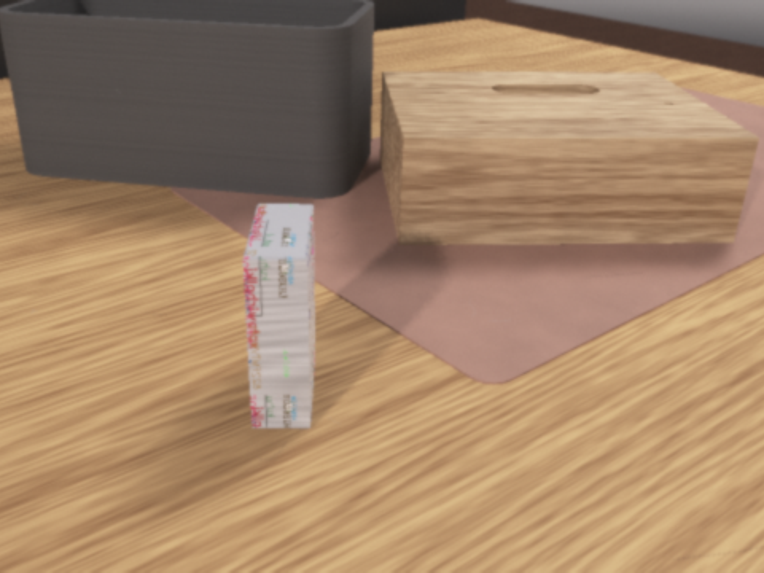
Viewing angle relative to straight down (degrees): 63 deg
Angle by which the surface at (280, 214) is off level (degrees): 0 deg
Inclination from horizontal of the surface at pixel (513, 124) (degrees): 0 deg
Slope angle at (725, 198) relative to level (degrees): 90 deg
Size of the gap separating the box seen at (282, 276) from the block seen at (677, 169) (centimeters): 11.6 centimetres
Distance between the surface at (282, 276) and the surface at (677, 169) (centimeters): 24.8 centimetres
